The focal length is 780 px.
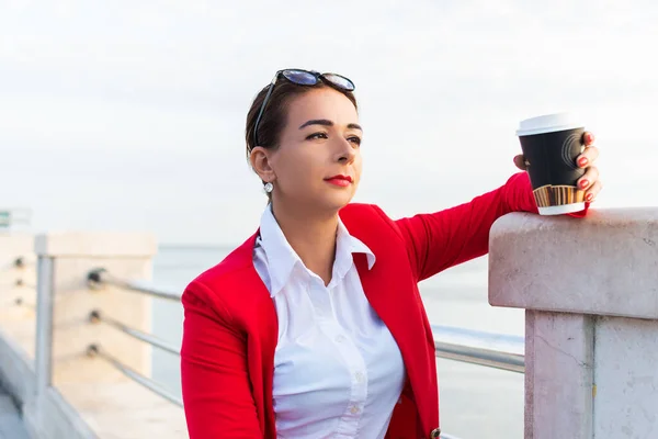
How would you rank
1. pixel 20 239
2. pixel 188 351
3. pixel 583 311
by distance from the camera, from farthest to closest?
pixel 20 239, pixel 188 351, pixel 583 311

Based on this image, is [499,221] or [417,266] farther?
[417,266]

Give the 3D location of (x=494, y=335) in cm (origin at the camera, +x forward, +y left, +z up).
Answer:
(177, -38, -26)

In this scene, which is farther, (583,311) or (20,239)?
(20,239)

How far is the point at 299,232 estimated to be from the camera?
188cm

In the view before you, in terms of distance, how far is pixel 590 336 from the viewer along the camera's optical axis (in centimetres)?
143

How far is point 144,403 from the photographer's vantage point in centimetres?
398

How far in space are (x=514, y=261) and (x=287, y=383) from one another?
57cm

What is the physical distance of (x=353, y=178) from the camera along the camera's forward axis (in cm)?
178

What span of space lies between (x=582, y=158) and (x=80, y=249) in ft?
12.2

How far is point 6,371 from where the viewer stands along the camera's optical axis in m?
6.24

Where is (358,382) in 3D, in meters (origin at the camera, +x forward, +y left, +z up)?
(1.71, -0.06, -0.36)

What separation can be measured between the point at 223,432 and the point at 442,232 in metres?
0.71

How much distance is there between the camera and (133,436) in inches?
135

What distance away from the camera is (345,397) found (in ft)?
5.62

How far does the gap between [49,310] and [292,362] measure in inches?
129

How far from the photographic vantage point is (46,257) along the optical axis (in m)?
4.63

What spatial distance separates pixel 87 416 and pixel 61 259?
107 cm

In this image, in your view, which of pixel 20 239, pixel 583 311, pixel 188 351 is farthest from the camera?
pixel 20 239

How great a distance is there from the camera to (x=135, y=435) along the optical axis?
3.45m

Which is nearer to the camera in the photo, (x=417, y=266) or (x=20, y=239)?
(x=417, y=266)

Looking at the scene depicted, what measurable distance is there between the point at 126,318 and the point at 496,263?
343 centimetres

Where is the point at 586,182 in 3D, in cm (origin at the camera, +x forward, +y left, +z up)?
(140, -46, 7)
